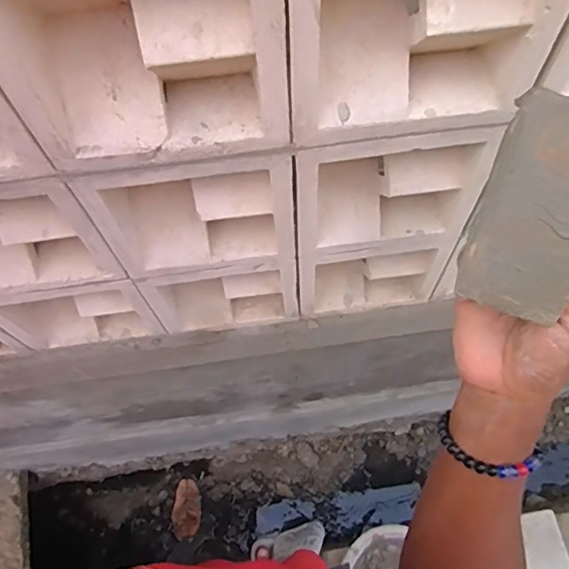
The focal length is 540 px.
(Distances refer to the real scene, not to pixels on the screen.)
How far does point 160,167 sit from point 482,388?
31.5 cm

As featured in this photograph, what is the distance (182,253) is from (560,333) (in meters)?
0.424

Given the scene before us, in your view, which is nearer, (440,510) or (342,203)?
(440,510)

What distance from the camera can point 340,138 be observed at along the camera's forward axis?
1.516 feet

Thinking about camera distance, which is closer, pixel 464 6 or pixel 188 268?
pixel 464 6

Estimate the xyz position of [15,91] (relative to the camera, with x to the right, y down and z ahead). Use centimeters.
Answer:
(-18.8, -13.4, 37.7)

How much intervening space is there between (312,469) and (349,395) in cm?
62.7

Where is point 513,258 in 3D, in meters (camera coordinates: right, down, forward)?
(0.129, -0.014, 0.298)

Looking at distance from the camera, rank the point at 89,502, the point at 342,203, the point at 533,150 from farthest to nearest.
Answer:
the point at 89,502 > the point at 342,203 > the point at 533,150

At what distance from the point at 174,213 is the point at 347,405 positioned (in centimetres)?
85.3

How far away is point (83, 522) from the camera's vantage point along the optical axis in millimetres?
1694

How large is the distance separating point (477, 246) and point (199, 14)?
0.243 m

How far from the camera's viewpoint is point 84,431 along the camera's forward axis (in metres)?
1.201

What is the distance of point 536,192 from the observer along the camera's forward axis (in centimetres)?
29.0

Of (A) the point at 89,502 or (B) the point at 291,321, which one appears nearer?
(B) the point at 291,321

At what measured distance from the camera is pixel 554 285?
11.35 inches

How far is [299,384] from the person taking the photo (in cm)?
115.0

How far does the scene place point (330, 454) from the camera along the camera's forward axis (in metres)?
1.784

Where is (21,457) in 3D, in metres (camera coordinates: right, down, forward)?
(-0.639, 0.420, 1.308)

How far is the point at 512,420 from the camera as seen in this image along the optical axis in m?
0.331

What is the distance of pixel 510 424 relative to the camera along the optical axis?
0.334m

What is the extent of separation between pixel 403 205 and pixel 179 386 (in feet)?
1.994

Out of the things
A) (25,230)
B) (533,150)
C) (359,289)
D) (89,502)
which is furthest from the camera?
(89,502)
